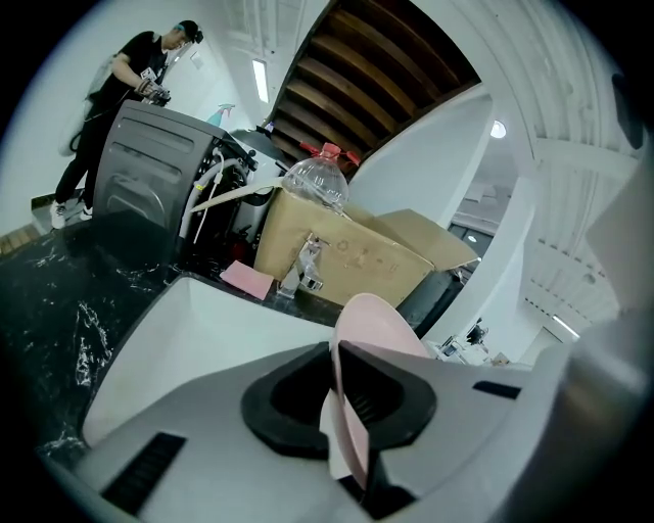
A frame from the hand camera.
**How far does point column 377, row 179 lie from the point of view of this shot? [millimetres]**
1486 mm

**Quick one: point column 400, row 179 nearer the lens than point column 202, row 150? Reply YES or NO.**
NO

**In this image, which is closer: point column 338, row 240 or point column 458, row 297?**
Point column 338, row 240

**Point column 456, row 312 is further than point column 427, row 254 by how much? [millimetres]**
548 mm

